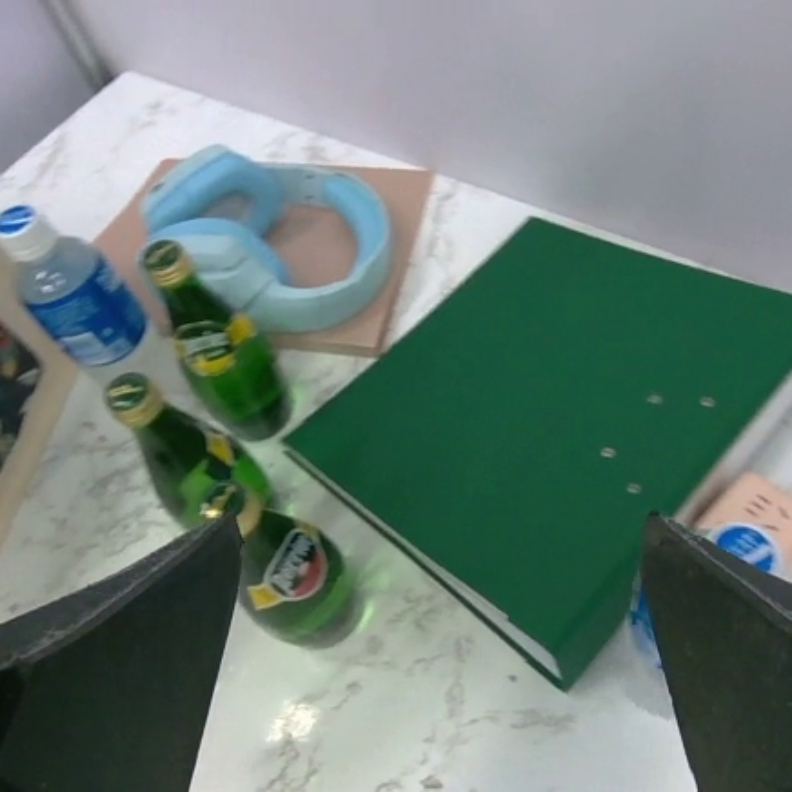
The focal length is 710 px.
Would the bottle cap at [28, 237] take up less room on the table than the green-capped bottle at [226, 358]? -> Yes
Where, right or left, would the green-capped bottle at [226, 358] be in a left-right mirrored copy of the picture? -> Right
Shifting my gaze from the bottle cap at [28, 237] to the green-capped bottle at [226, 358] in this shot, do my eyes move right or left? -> Right
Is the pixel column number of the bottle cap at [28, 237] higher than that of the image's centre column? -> No
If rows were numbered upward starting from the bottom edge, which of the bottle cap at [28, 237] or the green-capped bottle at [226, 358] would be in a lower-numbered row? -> The green-capped bottle
